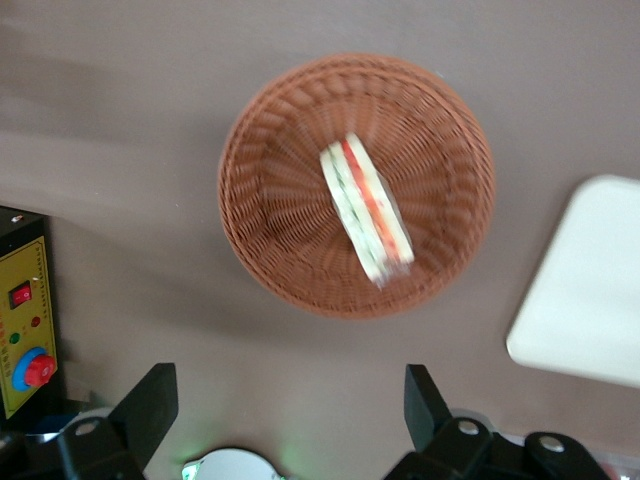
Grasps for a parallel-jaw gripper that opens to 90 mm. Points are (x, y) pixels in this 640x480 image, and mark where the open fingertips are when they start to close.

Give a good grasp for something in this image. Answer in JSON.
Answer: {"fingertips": [[334, 229], [398, 190]]}

